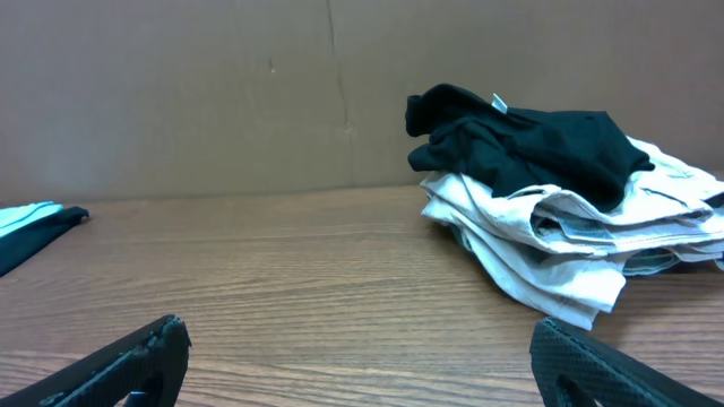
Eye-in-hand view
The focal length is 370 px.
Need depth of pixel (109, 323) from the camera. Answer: ~40.2 centimetres
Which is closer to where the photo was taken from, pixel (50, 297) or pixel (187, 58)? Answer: pixel (50, 297)
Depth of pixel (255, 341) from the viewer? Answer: ~35.0 centimetres
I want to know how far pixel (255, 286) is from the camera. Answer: ~43.0 centimetres
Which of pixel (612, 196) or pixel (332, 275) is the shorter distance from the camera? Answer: pixel (612, 196)
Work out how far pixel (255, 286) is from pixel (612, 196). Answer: ~37.2 centimetres
